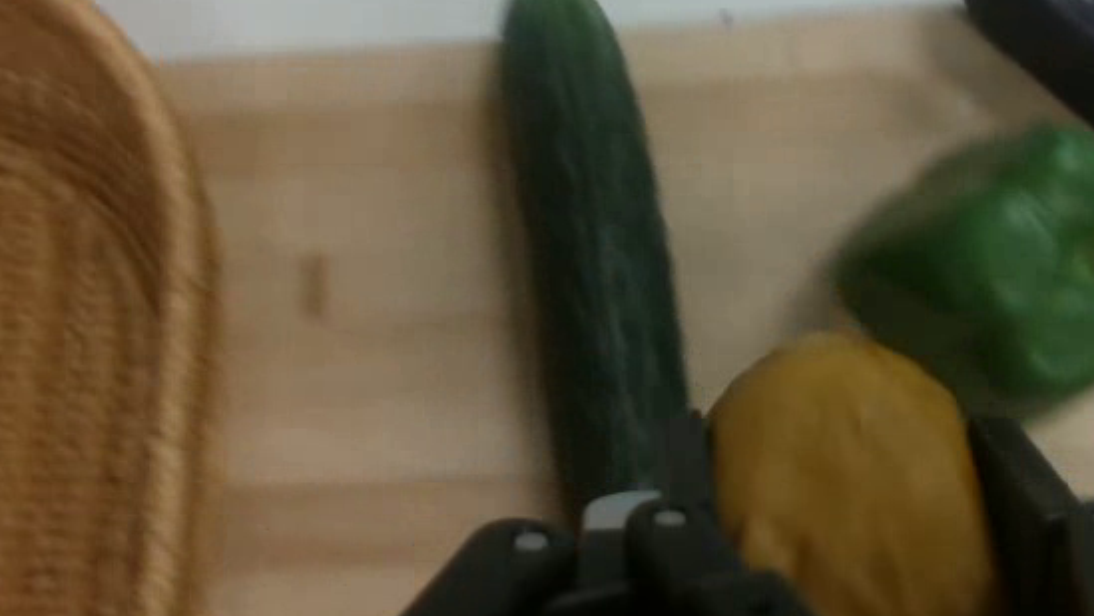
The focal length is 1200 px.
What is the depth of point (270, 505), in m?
0.34
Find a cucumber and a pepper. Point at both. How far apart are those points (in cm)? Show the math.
Cucumber: pixel (578, 130), depth ≈ 32.0 cm
Pepper: pixel (1025, 270), depth ≈ 26.1 cm
Offset in the image plane ≈ 10.6 cm
Depth offset = 32.0 − 26.1 = 5.9 cm
Distance = √(offset in the image plane² + depth offset²) = √(10.6² + 5.9²) = 12.1 cm
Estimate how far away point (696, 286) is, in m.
0.34
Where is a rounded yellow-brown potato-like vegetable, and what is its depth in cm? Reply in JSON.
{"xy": [847, 479], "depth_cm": 15.8}
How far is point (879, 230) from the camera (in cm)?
30.3
